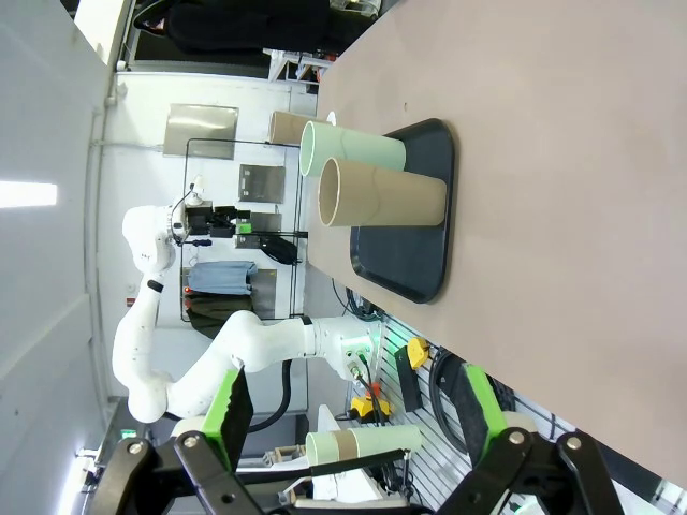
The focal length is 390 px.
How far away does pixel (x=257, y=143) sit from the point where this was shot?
3979 mm
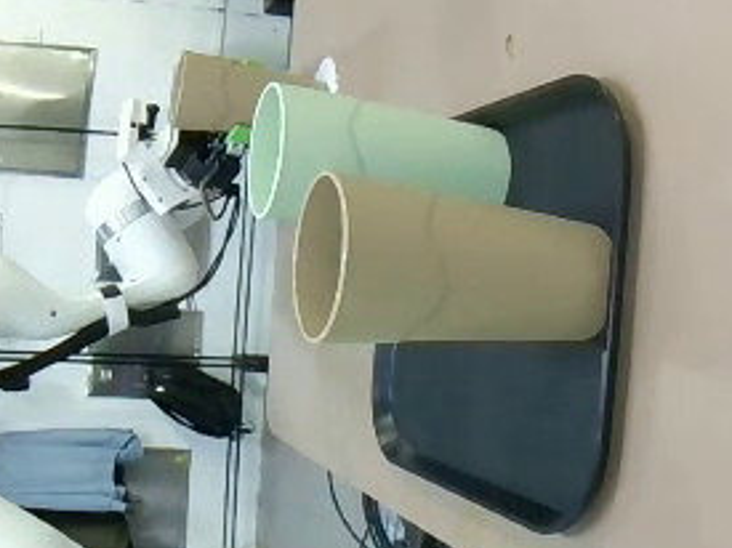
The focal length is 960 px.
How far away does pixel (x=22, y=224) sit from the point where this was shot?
4023 mm
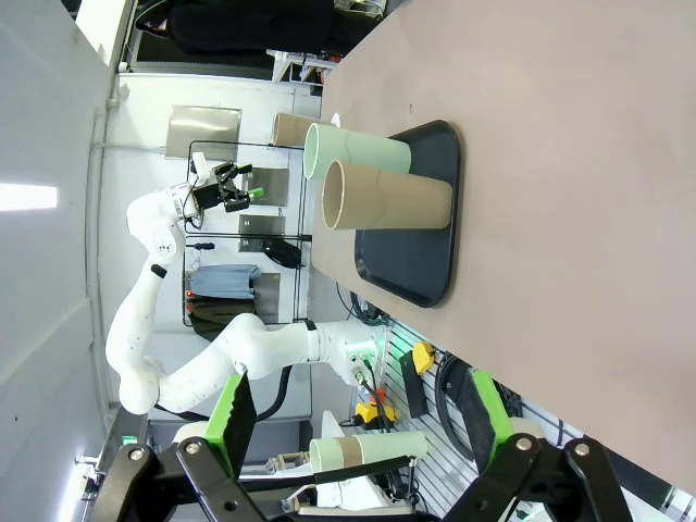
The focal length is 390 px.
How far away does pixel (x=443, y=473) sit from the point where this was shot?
739 mm
